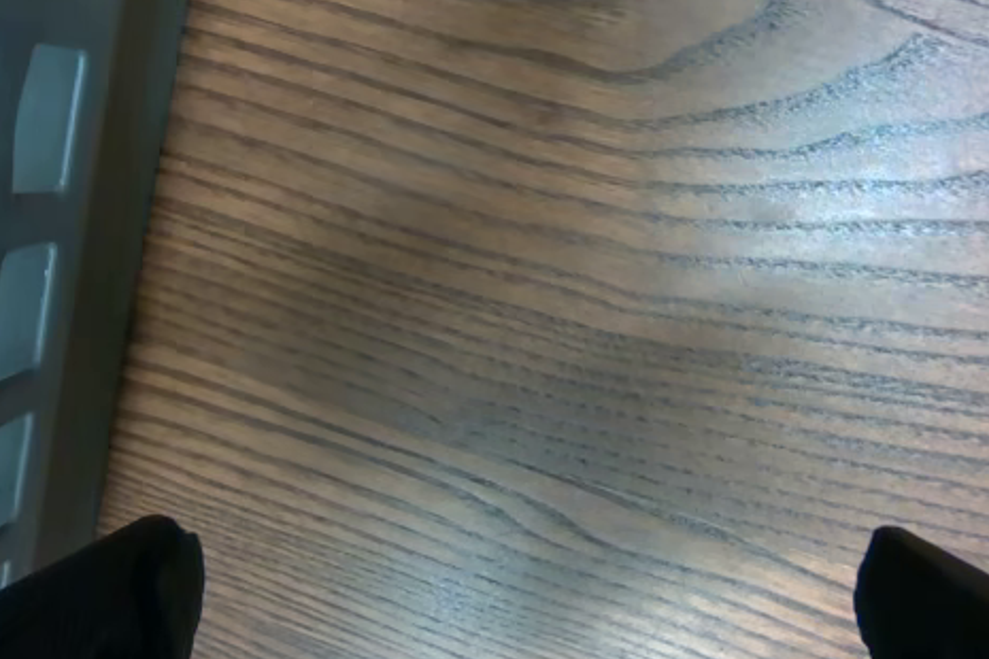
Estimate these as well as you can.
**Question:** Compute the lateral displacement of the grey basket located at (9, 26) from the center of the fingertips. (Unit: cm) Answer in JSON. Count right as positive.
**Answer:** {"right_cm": -7.9}

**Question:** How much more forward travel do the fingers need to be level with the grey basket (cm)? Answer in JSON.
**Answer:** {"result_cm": 4.5}

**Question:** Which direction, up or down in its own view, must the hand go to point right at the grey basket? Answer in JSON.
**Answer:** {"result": "up"}

